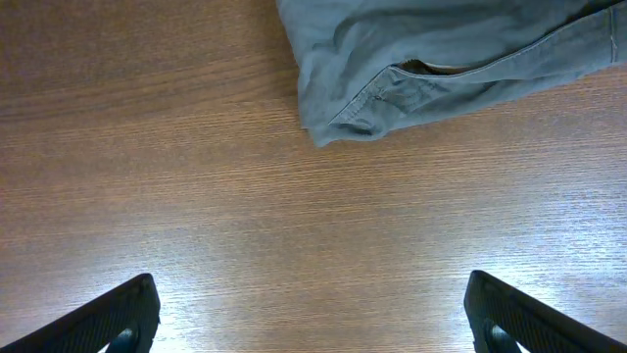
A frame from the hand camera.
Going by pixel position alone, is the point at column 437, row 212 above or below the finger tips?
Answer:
above
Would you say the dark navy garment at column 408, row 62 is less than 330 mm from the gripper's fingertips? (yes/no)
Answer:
yes
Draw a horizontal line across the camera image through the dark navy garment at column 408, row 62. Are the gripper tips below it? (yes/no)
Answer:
yes
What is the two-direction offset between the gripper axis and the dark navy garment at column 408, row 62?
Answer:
right: 60 mm / up: 49 mm
